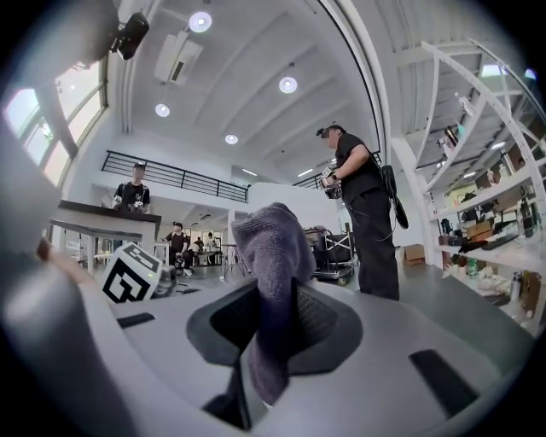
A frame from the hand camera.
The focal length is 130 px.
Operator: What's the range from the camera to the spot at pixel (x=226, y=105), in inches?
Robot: 149.4 in
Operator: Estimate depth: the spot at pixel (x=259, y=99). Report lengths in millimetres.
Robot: 3798 mm
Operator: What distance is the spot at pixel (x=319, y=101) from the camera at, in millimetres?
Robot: 3873 mm
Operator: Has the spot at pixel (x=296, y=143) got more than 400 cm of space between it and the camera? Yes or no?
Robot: yes
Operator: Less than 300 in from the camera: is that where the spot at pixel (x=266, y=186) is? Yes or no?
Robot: yes
